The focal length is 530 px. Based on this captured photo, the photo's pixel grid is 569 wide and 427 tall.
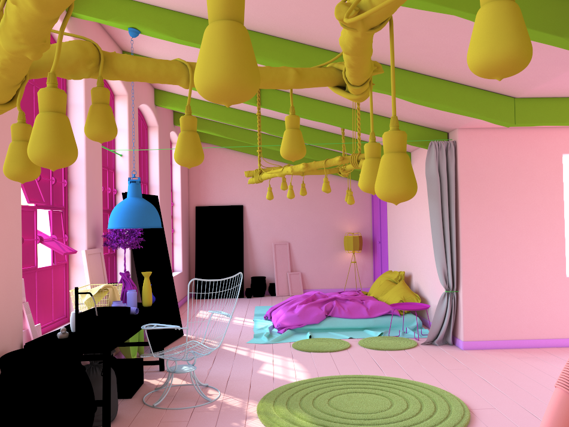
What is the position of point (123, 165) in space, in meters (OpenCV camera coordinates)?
(-2.28, -0.68, 7.53)

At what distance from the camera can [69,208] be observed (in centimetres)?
573

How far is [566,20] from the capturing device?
3.31 meters

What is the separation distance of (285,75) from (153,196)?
21.6ft

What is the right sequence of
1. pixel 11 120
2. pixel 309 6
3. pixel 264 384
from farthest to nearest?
pixel 264 384
pixel 309 6
pixel 11 120

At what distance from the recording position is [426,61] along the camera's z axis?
498cm

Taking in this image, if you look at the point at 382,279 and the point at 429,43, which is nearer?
the point at 429,43

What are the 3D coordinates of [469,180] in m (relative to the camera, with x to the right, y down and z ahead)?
(2.46, -0.44, 7.04)

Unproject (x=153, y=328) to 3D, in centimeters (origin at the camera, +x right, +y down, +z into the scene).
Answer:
(-119, 105, 484)

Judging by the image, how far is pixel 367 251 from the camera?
42.7 feet

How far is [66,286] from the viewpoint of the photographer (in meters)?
5.66

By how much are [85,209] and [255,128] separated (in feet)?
13.7

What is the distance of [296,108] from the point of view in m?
7.33

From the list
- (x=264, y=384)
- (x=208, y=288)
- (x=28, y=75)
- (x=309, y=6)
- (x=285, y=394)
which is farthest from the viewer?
(x=208, y=288)

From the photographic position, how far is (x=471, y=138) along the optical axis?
23.1ft

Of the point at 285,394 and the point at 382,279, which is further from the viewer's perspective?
the point at 382,279

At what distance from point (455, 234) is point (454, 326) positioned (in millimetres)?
1319

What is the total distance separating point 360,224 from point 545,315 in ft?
20.7

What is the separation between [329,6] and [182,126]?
9.75ft

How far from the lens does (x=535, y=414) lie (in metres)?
4.60

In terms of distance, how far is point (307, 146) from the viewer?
11.2 meters

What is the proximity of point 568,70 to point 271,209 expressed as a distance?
9042 millimetres

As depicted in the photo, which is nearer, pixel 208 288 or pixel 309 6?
pixel 309 6
